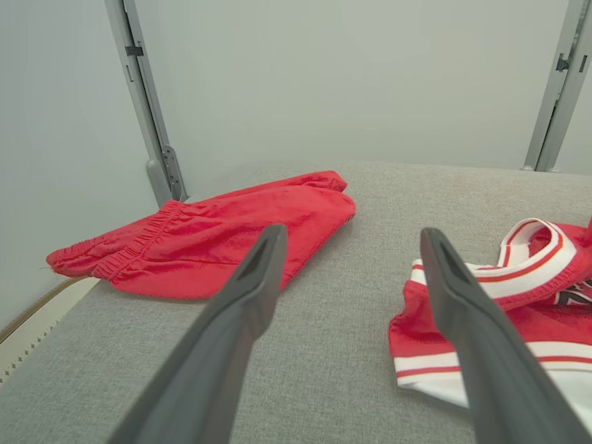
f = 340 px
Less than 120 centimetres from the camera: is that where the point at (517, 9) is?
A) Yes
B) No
A
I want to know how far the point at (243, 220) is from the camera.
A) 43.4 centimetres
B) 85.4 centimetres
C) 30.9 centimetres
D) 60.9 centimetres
C
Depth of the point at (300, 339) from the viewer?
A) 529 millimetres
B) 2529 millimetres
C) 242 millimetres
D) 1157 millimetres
C
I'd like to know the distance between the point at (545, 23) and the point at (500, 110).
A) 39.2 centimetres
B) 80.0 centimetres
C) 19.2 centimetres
C
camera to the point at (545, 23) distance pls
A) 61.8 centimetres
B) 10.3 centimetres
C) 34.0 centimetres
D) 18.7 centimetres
A
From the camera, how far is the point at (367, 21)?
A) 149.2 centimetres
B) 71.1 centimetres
B
